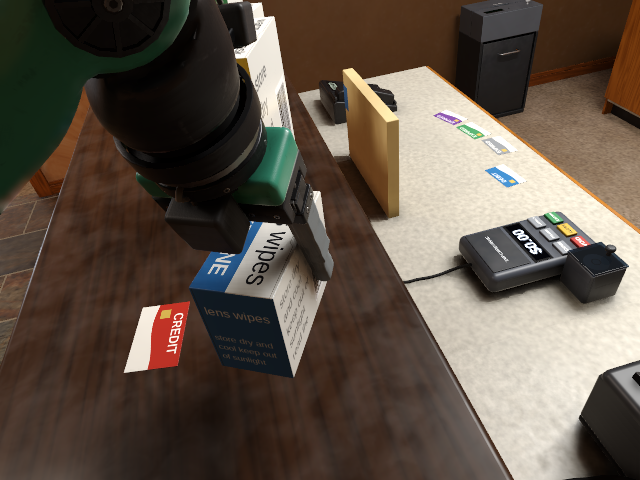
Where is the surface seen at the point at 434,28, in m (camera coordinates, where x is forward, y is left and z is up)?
(2.825, -0.699, 1.292)

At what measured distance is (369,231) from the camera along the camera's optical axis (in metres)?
0.579

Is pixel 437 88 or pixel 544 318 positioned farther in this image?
pixel 437 88

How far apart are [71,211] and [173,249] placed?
0.704ft

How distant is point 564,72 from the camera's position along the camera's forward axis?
3230 millimetres

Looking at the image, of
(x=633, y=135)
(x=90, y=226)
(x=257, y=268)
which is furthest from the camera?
(x=633, y=135)

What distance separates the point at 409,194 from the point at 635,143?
7.098ft

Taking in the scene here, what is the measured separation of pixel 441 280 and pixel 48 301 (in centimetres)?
64.0

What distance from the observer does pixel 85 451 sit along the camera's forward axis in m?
0.400

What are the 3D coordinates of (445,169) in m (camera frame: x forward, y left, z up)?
(1.154, -0.313, 0.176)

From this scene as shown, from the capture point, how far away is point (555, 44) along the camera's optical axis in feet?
10.153

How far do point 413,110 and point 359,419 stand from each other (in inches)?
46.79

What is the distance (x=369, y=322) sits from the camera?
18.52 inches

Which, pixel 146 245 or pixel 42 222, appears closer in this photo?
pixel 146 245

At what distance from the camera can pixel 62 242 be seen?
0.636 m

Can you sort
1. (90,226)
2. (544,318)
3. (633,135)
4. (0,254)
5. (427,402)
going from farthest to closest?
1. (633,135)
2. (0,254)
3. (544,318)
4. (90,226)
5. (427,402)

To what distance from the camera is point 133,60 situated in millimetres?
156

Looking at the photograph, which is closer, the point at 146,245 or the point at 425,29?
the point at 146,245

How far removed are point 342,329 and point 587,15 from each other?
345.3 centimetres

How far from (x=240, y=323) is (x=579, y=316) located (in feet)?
2.250

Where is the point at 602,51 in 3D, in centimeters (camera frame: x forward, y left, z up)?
(321.8, -196.5, 131.1)

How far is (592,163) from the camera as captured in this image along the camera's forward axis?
246.2 centimetres

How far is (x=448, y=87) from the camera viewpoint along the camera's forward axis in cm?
151.2
